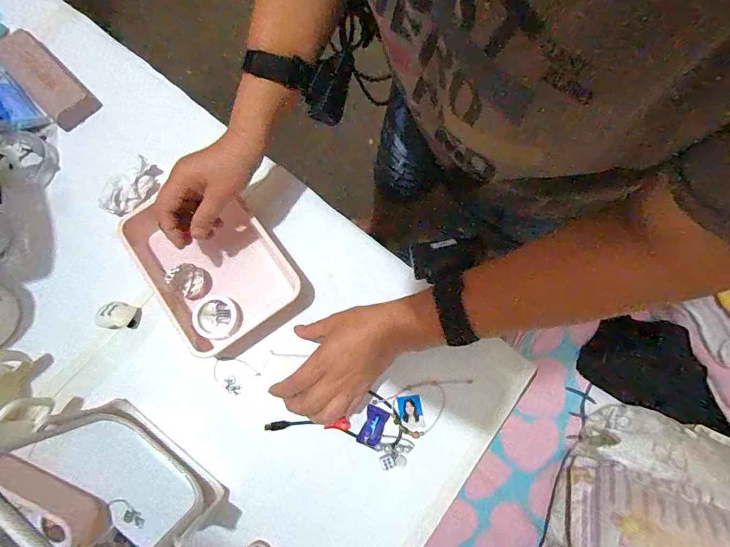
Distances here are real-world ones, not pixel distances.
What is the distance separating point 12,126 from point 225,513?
1.888 ft

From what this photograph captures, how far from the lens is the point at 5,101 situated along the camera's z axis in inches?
19.20

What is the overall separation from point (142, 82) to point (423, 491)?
674 millimetres

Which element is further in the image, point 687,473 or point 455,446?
point 687,473

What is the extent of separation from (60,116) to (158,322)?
1.080 ft

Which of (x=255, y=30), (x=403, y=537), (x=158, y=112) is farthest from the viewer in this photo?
(x=158, y=112)

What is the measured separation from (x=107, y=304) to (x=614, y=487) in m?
0.771

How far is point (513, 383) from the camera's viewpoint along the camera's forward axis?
0.483 meters

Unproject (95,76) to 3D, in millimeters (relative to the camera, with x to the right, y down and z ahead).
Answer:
(-399, -292, 534)

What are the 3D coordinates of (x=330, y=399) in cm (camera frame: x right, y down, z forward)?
(-3.6, 12.4, 38.2)

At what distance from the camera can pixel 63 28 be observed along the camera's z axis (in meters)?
0.554

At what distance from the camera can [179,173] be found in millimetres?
379

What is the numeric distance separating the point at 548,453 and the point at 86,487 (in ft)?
2.443

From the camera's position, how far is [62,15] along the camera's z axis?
56.7 centimetres

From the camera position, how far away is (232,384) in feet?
1.467

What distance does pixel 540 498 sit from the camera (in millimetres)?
737

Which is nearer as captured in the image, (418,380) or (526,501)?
(418,380)

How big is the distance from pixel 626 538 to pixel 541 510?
16.5 centimetres

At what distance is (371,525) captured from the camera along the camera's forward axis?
422mm

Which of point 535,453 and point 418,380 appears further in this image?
point 535,453

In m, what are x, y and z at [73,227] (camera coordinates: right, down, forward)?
(-0.395, -0.062, 0.489)

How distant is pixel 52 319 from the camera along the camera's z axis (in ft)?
1.493

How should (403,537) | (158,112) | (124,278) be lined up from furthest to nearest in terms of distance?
(158,112)
(124,278)
(403,537)
